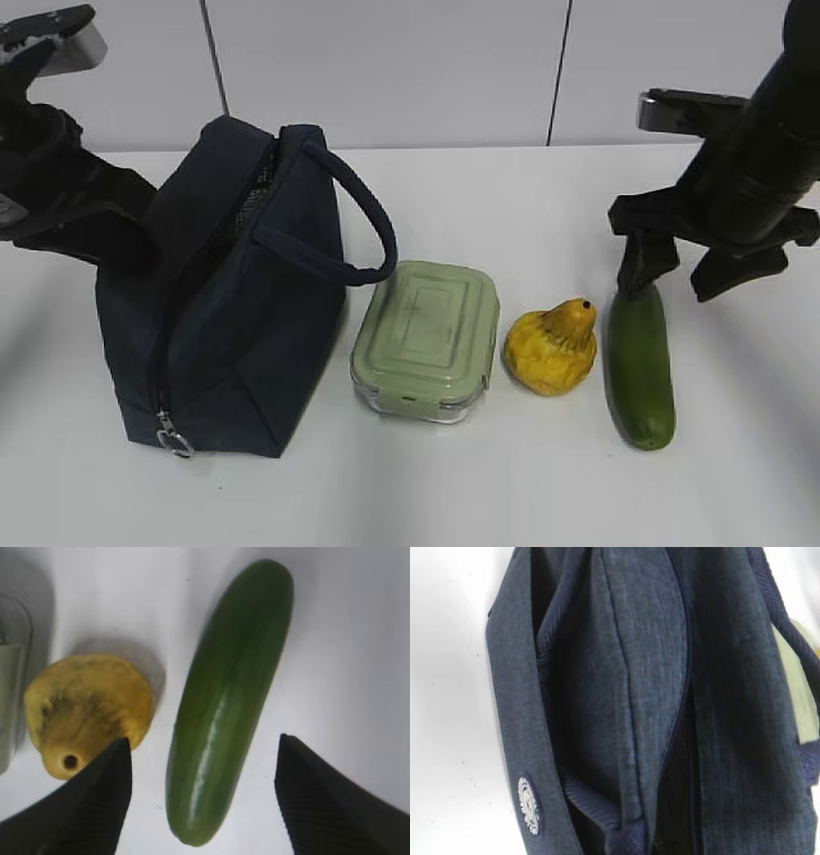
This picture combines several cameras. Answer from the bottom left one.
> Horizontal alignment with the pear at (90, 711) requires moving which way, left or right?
left
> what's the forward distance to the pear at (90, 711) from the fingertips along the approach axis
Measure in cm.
4.4
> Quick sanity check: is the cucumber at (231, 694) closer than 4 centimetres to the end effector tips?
no
